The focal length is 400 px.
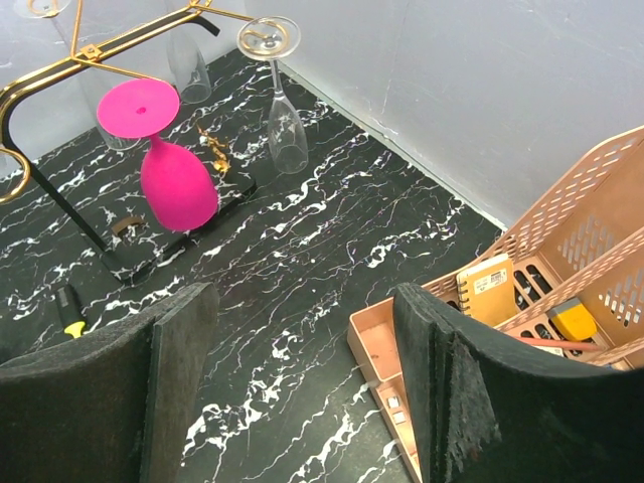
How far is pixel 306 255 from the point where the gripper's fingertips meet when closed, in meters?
0.46

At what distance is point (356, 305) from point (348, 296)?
0.02 metres

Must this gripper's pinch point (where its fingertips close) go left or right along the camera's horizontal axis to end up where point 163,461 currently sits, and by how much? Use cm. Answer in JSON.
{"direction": "left", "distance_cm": 3.4}

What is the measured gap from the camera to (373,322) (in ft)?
1.73

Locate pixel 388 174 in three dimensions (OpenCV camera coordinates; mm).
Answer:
(114, -122, 685)

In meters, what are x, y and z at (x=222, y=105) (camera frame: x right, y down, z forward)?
(-0.196, -0.275, 0.775)

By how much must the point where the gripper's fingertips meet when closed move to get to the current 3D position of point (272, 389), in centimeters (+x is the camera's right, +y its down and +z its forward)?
(-5.7, 17.0, 36.1)

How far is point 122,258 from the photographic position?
1.923ft

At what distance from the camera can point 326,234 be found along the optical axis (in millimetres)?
625

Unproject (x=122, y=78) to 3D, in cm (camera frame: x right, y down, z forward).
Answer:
(-39.0, -32.3, 76.3)

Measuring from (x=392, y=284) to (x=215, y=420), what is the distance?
301 millimetres

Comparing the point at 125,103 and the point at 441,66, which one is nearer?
the point at 125,103

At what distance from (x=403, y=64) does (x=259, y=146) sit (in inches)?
11.09

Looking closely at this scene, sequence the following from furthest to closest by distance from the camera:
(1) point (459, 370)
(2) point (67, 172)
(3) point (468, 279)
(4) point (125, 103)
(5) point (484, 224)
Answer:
1. (2) point (67, 172)
2. (5) point (484, 224)
3. (3) point (468, 279)
4. (4) point (125, 103)
5. (1) point (459, 370)

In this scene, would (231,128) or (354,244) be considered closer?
(354,244)

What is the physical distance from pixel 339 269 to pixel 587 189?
12.92 inches

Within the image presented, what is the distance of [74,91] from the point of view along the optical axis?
721mm

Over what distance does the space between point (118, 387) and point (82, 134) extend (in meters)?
0.82

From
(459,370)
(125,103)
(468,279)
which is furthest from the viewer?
(468,279)

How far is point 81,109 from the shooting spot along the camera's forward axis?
74.9 centimetres

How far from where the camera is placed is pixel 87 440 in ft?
0.23

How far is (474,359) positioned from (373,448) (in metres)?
0.46

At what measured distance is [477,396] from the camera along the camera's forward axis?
0.08 m

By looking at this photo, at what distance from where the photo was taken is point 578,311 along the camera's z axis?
52.9cm

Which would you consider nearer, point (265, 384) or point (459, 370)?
point (459, 370)

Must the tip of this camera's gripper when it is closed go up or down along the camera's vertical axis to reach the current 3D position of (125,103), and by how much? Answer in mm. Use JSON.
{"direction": "up", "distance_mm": 152}

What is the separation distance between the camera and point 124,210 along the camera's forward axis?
630mm
